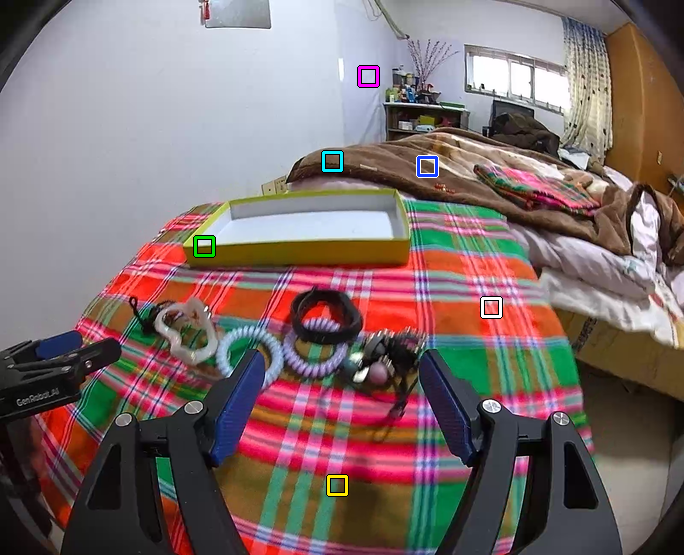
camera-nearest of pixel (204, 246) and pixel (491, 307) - pixel (491, 307)
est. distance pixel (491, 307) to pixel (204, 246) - 31.9 cm
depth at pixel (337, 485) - 12.1 cm
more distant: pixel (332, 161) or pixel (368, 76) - pixel (368, 76)
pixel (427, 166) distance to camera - 63.6 cm
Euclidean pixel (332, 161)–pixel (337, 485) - 62.1 cm
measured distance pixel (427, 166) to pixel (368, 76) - 164.3 cm
